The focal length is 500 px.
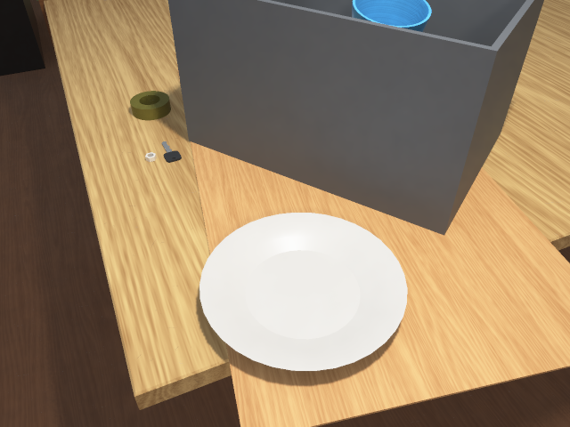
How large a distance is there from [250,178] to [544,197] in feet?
1.230

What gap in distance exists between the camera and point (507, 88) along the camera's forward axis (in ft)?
1.997

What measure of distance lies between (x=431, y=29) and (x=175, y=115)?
0.402 m

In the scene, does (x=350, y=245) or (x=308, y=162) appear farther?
(x=308, y=162)

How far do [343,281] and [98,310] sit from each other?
1168 millimetres

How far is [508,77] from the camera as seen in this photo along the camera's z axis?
58.5 cm

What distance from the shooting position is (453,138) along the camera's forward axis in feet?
1.652

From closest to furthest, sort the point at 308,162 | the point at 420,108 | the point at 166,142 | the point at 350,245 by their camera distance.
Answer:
the point at 420,108 < the point at 350,245 < the point at 308,162 < the point at 166,142

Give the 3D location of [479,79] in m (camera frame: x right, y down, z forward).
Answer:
(0.177, -0.122, 0.457)

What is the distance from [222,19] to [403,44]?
217 millimetres

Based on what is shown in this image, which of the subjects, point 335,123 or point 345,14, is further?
point 345,14

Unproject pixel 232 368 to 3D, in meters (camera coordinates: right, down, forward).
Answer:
(-0.047, 0.139, 0.449)

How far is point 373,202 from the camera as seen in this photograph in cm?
60.8

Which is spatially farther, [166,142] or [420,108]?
[166,142]

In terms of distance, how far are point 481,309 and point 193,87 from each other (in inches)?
17.33

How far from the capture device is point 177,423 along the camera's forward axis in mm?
1231

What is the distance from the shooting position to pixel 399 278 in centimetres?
50.3

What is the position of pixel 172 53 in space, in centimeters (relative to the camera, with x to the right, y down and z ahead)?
(-21.6, -30.7, 96.6)

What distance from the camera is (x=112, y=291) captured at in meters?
0.520

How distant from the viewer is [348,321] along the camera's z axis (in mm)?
483

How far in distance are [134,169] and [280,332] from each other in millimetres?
335

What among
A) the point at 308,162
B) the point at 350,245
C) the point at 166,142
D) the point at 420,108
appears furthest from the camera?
the point at 166,142

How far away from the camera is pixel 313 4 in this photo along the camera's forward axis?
78.2 cm
